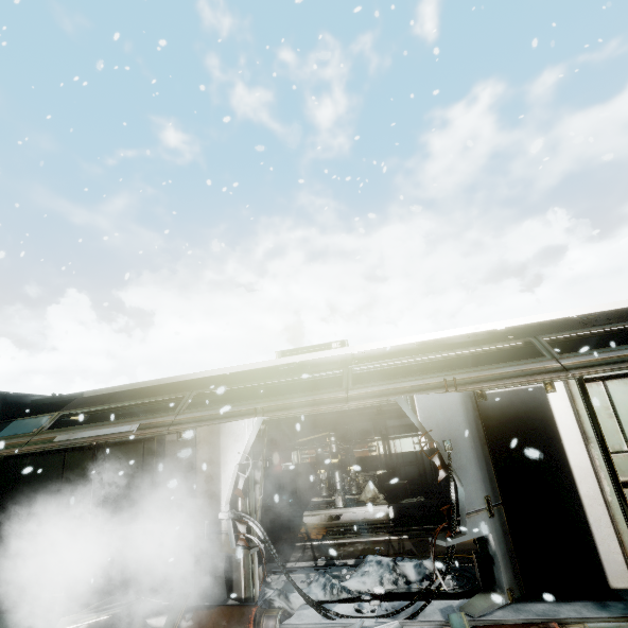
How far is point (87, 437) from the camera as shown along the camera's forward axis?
7121 millimetres

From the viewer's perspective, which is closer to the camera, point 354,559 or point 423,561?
point 423,561

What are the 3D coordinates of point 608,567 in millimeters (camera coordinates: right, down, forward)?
(3894, 3367, 4304)

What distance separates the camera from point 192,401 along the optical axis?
39.7 feet

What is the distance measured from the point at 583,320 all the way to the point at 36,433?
12.7 meters

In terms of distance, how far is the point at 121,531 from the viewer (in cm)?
590

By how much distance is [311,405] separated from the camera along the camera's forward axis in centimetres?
620

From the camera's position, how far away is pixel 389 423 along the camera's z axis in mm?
13179

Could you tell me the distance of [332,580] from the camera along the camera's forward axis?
16.7 feet

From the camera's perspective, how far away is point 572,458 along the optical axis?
4.77 m

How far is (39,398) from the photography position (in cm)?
1149

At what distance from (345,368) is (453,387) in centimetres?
216

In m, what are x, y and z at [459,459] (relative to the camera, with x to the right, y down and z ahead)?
(2.06, 2.08, 4.67)

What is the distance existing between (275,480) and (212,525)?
10691 millimetres

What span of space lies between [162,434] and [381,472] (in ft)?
29.8

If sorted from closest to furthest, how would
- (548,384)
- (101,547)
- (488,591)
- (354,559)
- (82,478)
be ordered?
1. (488,591)
2. (548,384)
3. (101,547)
4. (82,478)
5. (354,559)

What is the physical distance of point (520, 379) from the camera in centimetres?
546

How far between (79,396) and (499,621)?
11.9 metres

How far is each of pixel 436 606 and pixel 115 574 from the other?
521 cm

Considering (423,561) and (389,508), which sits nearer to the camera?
(423,561)

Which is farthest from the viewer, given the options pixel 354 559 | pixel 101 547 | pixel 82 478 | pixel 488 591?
pixel 354 559

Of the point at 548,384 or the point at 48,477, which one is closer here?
the point at 548,384

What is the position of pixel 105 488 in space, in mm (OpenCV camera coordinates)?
(-3828, 3250, 6231)
